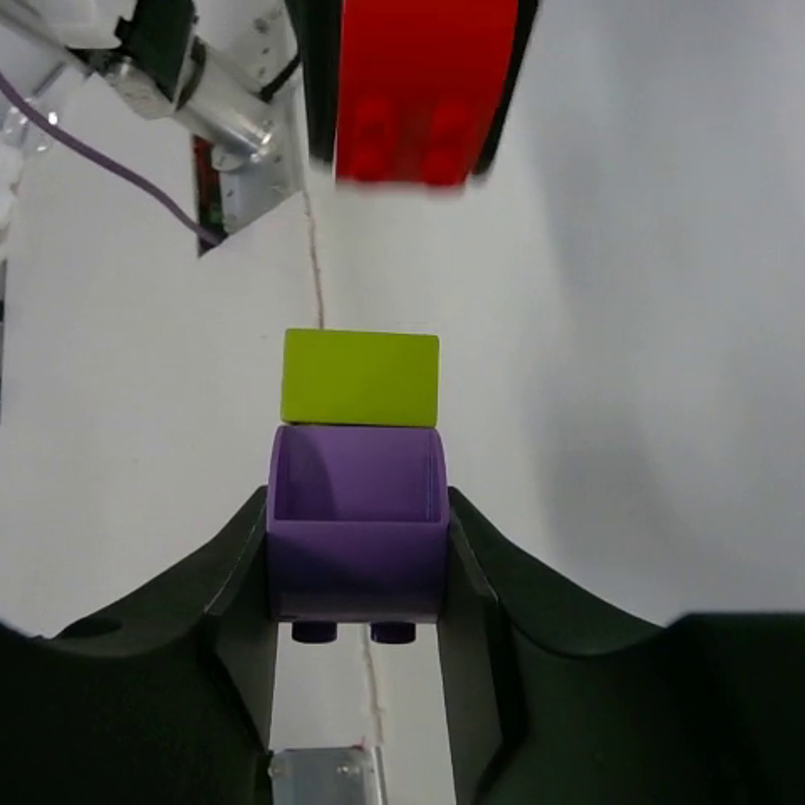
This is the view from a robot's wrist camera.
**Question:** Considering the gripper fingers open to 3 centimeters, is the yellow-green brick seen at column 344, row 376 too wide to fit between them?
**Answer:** No

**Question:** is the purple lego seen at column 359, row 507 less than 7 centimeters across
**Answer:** Yes

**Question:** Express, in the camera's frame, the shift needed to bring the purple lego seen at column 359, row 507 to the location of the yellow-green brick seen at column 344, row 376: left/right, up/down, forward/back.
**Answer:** 0.3 centimeters left / 2.5 centimeters up / 0.7 centimeters forward

